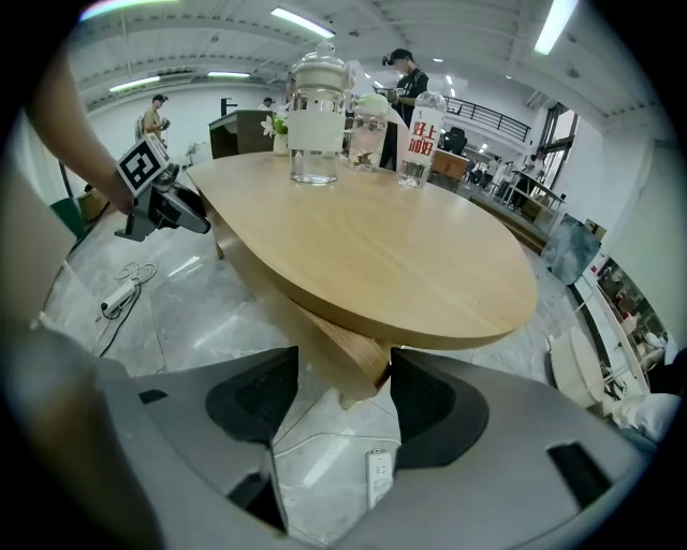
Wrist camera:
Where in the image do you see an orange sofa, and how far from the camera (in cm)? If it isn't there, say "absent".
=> absent
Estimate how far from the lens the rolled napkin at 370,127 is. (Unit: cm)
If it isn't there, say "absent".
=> absent
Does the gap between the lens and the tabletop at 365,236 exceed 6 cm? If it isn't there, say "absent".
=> yep
